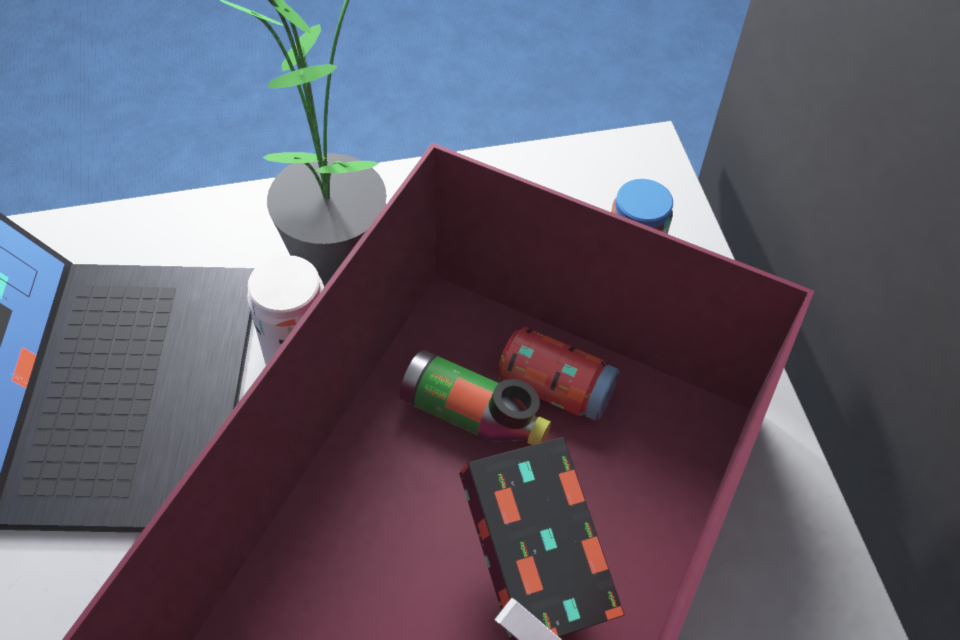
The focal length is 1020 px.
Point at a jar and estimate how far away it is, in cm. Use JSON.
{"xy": [559, 372], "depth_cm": 106.4}
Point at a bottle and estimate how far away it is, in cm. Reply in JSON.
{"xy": [463, 399], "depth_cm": 104.9}
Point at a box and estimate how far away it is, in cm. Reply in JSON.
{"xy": [540, 537], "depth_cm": 90.4}
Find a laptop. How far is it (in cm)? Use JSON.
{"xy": [109, 382], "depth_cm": 110.3}
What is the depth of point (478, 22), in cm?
245.7
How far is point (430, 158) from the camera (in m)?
1.03
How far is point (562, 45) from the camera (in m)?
2.42
